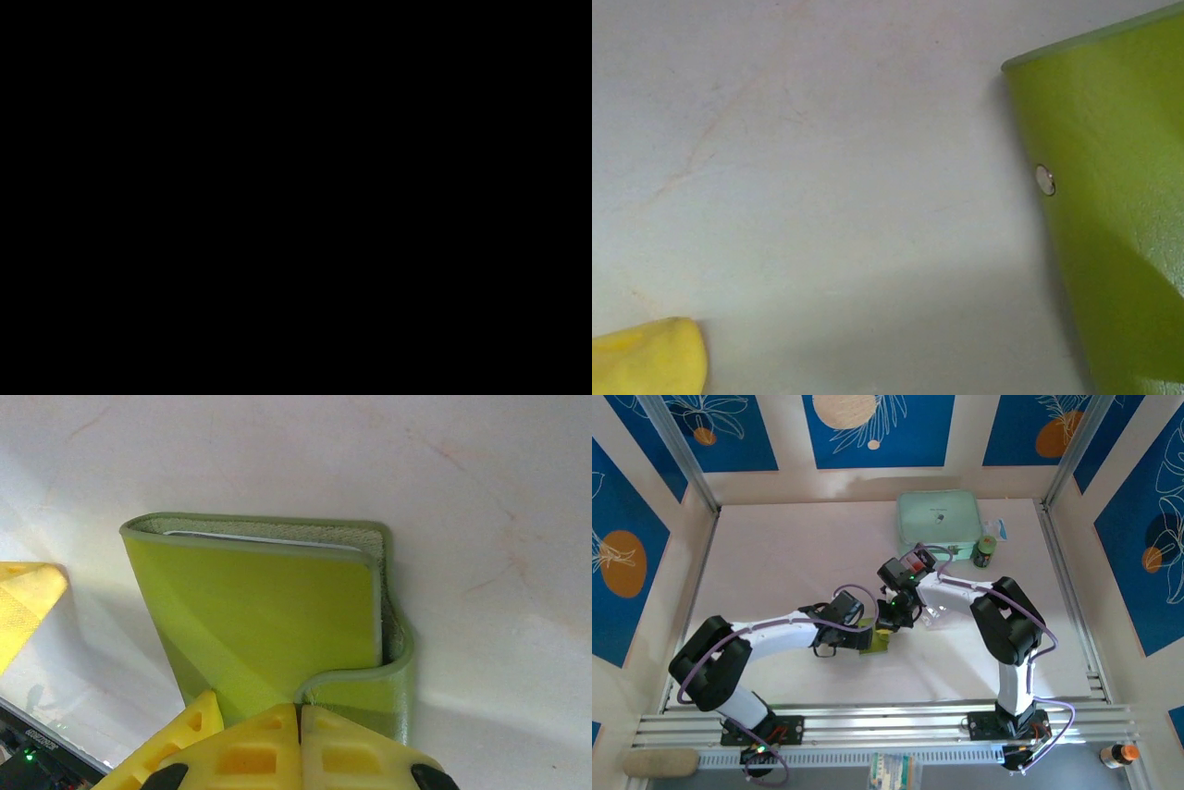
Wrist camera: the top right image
[INFO] sideways and up-down TCP shift to the small metal stud seen at (x=1044, y=180): 18 mm right, 29 mm up
[INFO] the small metal stud seen at (x=1044, y=180) forward separation from fingertips along the approach axis: 10 mm
